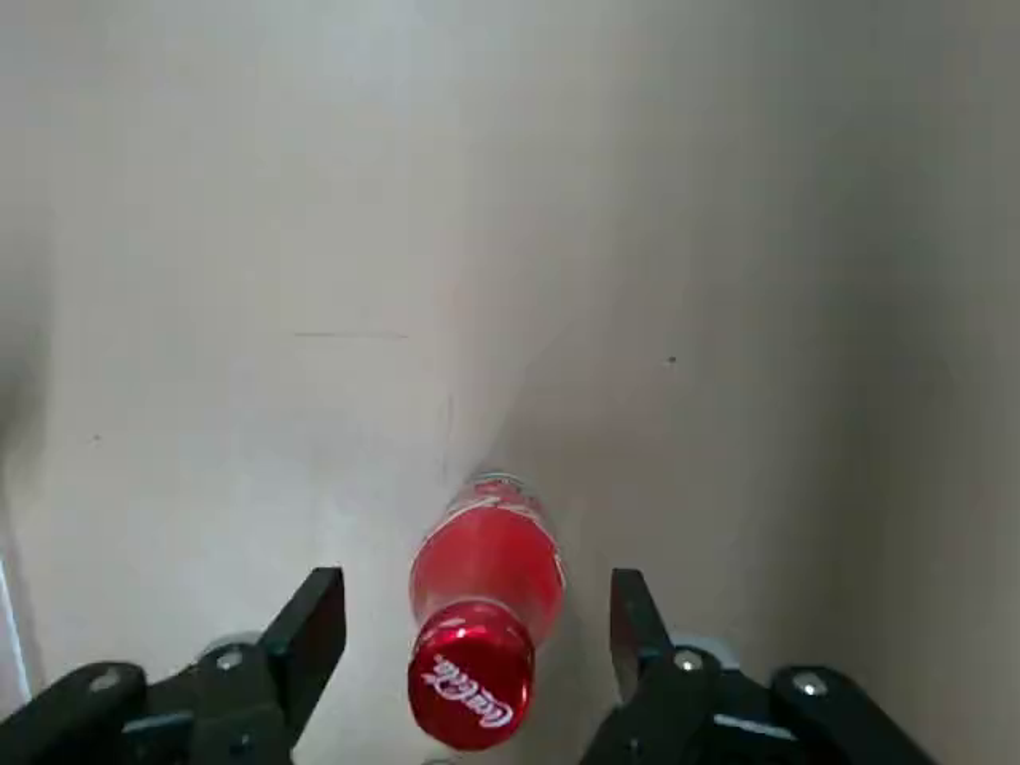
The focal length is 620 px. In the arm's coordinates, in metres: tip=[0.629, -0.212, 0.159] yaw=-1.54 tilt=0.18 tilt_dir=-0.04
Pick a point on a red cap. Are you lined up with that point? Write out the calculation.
Red cap: at (472, 660)
Spot straight below the gripper: (480, 591)
Error right in the image ≈ 0.000 m
Error up in the image ≈ -0.007 m
Image right, in the arm's axes = (cos(yaw), sin(yaw)) = (cos(-1.54), sin(-1.54)) = (0.031, -1.000)
Image up, in the arm's axes = (-sin(yaw), cos(yaw)) = (1.000, 0.031)
Move = error right × image right + error up × image up = 0.000 × (0.031, -1.000) + (-0.007) × (1.000, 0.031) = (-0.007, 0.000) m
New position = tip + move = (0.629, -0.212) + (-0.007, 0.000) = (0.622, -0.212) m
Length of the move = √((-0.007)² + 0.000²) = 0.007 m
Lined up (within 0.02 m)? 0.007 < 0.02, so yes
